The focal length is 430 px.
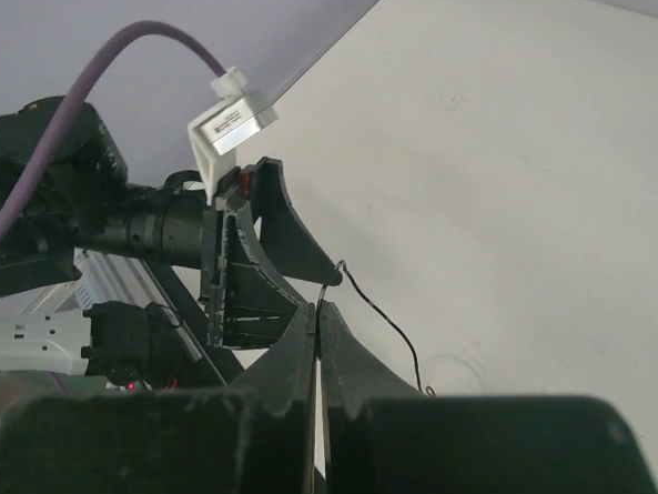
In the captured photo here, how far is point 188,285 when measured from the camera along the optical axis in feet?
2.15

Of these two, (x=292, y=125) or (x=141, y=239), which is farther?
(x=292, y=125)

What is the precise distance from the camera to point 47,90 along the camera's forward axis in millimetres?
593

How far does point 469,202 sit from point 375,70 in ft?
0.98

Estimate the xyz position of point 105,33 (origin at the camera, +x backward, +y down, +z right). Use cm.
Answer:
(-58.6, -28.9, -30.3)

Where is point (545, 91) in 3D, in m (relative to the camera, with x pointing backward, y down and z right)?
(-0.582, -0.207, 0.288)

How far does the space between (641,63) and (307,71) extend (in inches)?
19.29

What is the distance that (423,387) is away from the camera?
0.47 m

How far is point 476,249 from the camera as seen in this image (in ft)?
1.71

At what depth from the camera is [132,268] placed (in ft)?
2.33

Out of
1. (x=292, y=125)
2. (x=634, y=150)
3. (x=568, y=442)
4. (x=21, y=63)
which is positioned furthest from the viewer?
(x=292, y=125)

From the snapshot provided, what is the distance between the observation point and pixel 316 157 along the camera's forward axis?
674 millimetres

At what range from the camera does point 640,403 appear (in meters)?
0.40

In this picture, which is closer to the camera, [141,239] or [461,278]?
[141,239]

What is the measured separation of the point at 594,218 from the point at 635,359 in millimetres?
159

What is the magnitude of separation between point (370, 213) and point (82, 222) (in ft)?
1.27

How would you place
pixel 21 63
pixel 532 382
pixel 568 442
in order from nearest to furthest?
pixel 568 442 < pixel 532 382 < pixel 21 63

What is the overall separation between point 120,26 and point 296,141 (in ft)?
0.96

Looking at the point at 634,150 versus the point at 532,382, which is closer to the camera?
the point at 532,382

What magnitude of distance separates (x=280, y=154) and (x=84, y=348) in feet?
1.32

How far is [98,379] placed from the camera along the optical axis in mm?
628

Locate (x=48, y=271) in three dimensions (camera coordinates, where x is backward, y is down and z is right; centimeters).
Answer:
(-29.4, 1.7, -19.5)

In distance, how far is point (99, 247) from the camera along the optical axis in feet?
0.96
